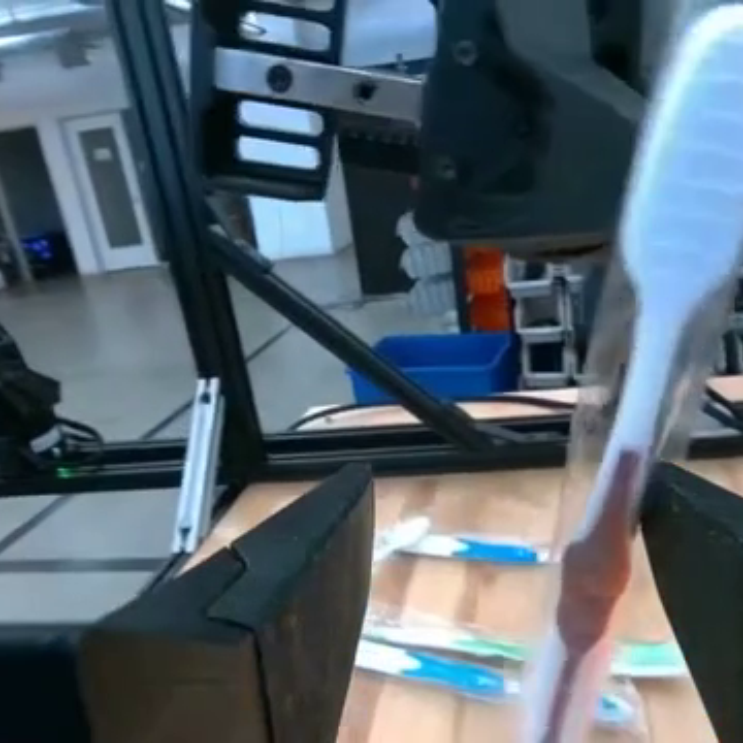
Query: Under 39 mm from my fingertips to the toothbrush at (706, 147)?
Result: nope
